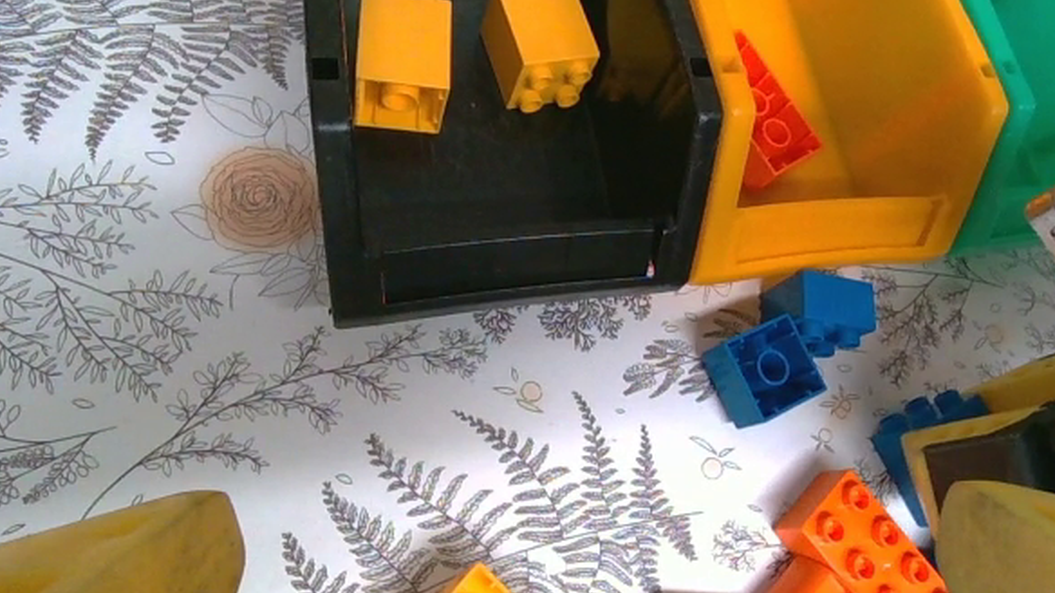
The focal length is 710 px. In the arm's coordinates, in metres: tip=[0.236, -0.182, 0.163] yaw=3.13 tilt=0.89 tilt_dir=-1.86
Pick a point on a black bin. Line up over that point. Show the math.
Black bin: at (336, 98)
Going straight down, the gripper lands at: (441, 541)
Error right in the picture ≈ -0.044 m
Error up in the picture ≈ 0.104 m
Picture right, in the arm's axes = (cos(yaw), sin(yaw)) = (cos(3.13), sin(3.13)) = (-1.000, 0.012)
Picture up, in the arm's axes = (-sin(yaw), cos(yaw)) = (-0.012, -1.000)
Move = error right × picture right + error up × picture up = -0.044 × (-1.000, 0.012) + 0.104 × (-0.012, -1.000) = (0.043, -0.105) m
New position = tip + move = (0.236, -0.182) + (0.043, -0.105) = (0.279, -0.287) m
Distance to move = √(0.043² + (-0.105)²) = 0.113 m
Lined up before moving (within 0.02 m)? 0.113 ≥ 0.02, so no
